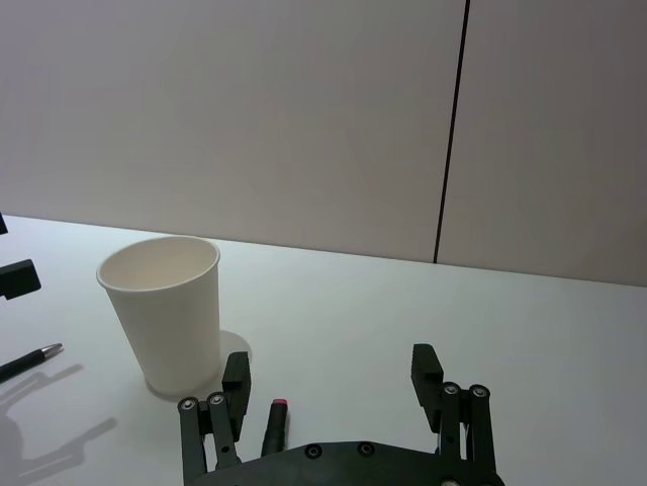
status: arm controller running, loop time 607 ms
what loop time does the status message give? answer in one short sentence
the loop time is 607 ms.
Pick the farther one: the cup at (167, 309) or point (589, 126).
Point (589, 126)
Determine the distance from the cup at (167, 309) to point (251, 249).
Roughly 283 millimeters
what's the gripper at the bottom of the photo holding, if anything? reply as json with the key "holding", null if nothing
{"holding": null}
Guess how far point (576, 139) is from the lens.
Roughly 403 millimeters
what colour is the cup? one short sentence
the cup is white.
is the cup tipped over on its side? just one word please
no
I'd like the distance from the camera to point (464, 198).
Roughly 466 millimeters
